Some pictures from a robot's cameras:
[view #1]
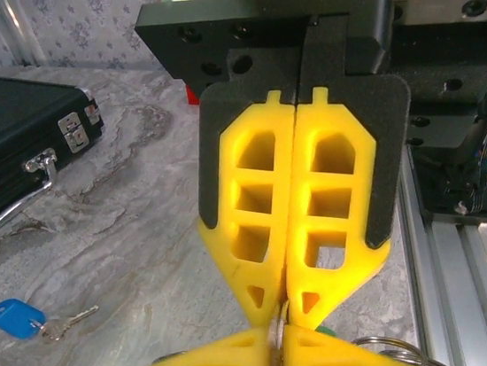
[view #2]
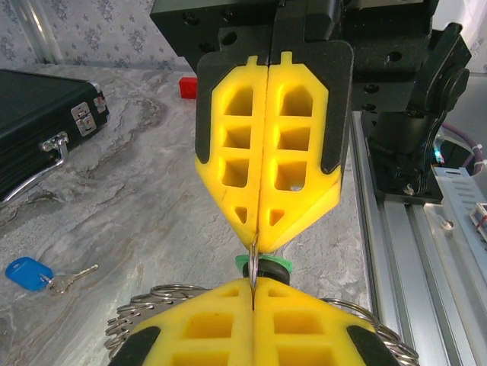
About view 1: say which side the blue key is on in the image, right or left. left
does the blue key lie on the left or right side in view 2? left
